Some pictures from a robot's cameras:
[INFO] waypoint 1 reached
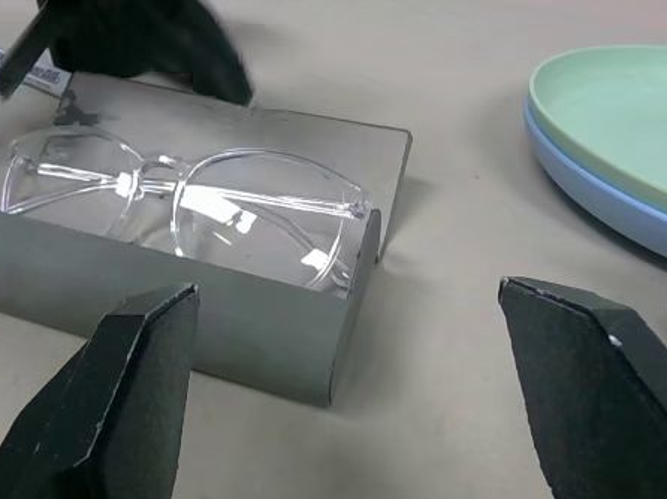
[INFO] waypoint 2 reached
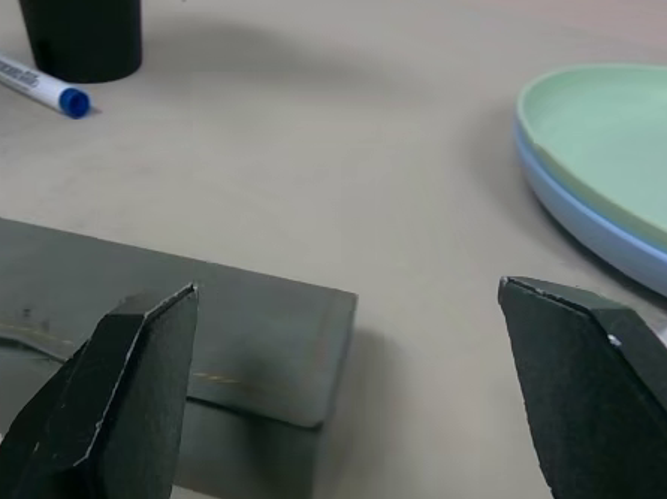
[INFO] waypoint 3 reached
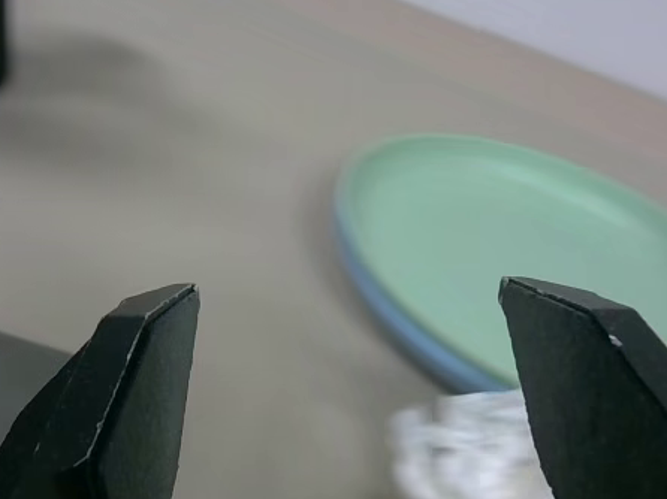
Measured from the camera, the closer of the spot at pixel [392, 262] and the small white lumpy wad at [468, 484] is the small white lumpy wad at [468, 484].
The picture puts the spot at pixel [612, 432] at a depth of 7.3 cm.
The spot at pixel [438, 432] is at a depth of 15.8 cm.
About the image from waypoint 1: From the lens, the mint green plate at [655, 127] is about 29.0 cm away.
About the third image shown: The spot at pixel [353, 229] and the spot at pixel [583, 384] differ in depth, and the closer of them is the spot at pixel [583, 384].
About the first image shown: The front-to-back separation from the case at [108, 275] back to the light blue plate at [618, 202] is 5.0 cm.
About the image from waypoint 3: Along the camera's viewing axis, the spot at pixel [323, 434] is 18.8 cm out.
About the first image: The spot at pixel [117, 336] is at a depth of 7.5 cm.
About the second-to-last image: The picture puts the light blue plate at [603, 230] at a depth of 19.7 cm.
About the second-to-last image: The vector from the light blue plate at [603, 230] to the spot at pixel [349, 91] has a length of 16.6 cm.
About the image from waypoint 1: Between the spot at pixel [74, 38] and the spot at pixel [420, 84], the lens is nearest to the spot at pixel [74, 38].
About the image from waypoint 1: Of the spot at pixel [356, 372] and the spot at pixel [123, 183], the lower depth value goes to the spot at pixel [356, 372].
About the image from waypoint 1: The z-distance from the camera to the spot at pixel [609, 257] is 21.3 cm.
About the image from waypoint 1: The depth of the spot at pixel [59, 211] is 19.5 cm.
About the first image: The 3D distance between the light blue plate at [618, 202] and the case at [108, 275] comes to 16.3 cm.
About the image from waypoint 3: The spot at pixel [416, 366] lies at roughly 22.5 cm from the camera.
